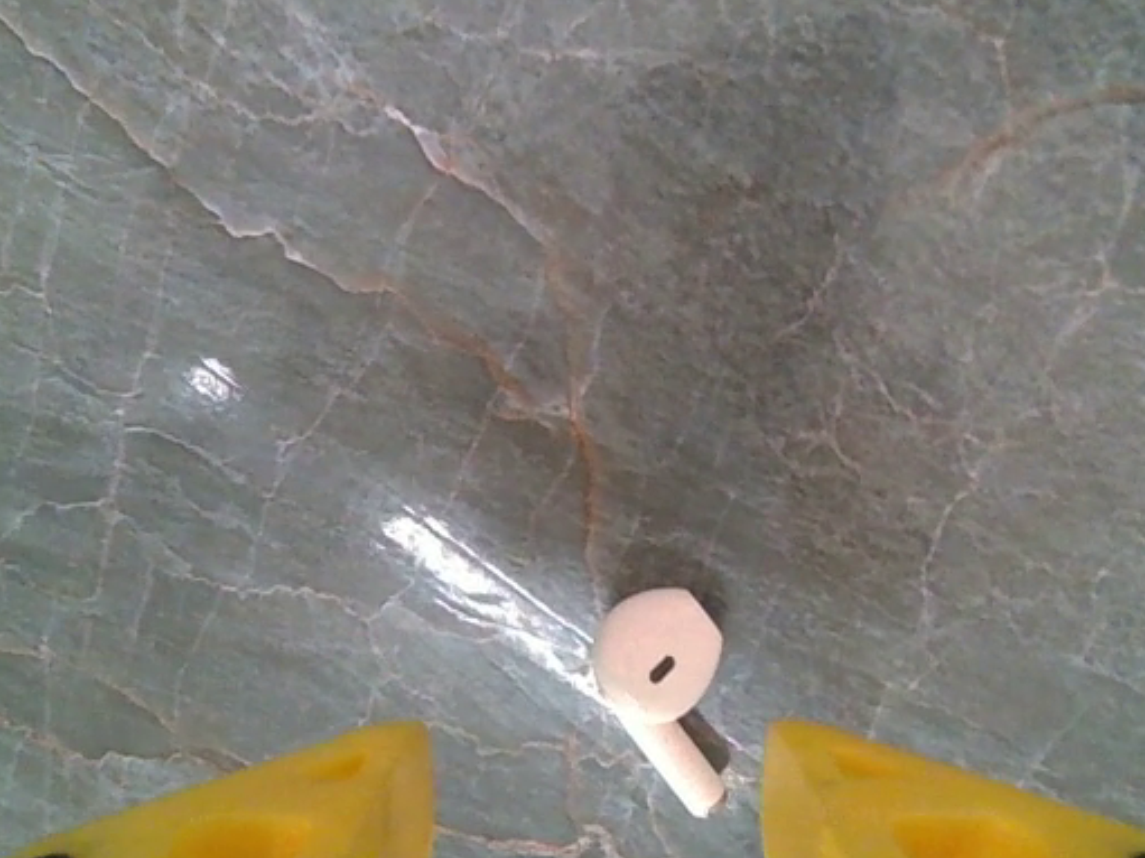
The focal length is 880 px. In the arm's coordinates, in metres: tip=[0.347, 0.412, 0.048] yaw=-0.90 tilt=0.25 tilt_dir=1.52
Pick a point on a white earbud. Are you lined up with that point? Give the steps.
White earbud: pixel (657, 646)
Spot straight below the gripper: (617, 691)
Gap right in the picture ≈ 0.004 m
Gap up in the picture ≈ 0.005 m
Picture right, in the arm's axes = (cos(yaw), sin(yaw)) = (cos(-0.90), sin(-0.90)) = (0.622, -0.783)
Picture up, in the arm's axes = (-sin(yaw), cos(yaw)) = (0.783, 0.622)
Move = gap right · picture right + gap up · picture up = 0.004 · (0.622, -0.783) + 0.005 · (0.783, 0.622) = (0.006, 0.000) m
Goal = tip + move = (0.347, 0.412) + (0.006, 0.000) = (0.353, 0.412) m
Distance to move = √(0.006² + 0.000²) = 0.006 m
Lined up (within 0.02 m)? 0.006 < 0.02, so yes
